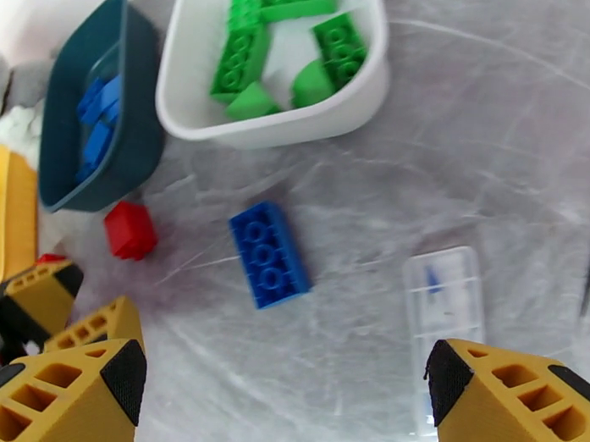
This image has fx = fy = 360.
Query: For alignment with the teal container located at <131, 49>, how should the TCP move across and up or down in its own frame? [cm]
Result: Left 14.6cm, up 6.3cm.
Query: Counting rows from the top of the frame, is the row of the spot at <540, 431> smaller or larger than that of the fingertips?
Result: Larger.
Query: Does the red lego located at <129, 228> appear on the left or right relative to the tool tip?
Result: Left.
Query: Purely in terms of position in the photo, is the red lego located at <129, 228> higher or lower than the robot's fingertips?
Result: Higher.
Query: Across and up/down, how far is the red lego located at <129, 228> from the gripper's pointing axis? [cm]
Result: Left 12.8cm, down 7.2cm.
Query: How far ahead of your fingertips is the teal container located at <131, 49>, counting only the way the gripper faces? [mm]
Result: 268mm.
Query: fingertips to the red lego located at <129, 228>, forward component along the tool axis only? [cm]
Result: 17.2cm.
